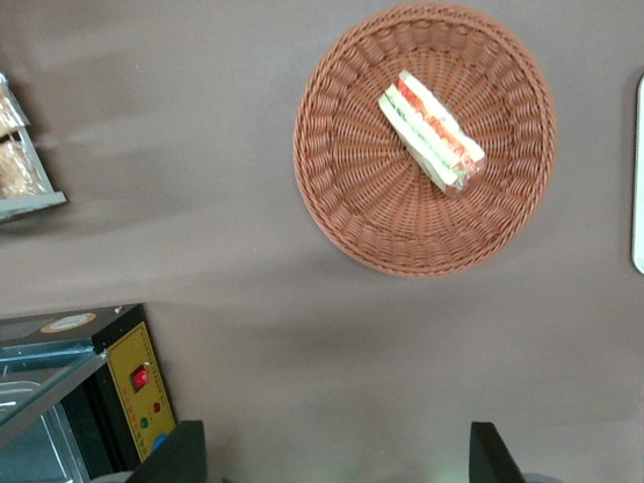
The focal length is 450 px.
<question>Would tapping the sandwich from the right move it closer to the middle of the image? Answer in JSON.</question>
<answer>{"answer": "yes"}</answer>
<question>Which side edge, left or right, could the sandwich reach with the shorter sideways trip? Answer in JSON.</question>
<answer>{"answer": "right"}</answer>
